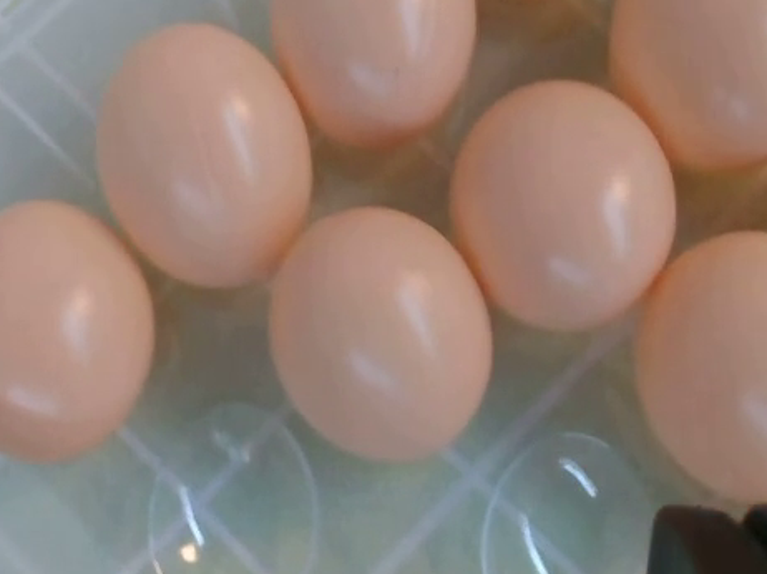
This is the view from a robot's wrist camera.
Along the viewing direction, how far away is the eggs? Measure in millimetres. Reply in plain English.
I'd estimate 178mm.

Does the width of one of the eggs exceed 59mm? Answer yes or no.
No

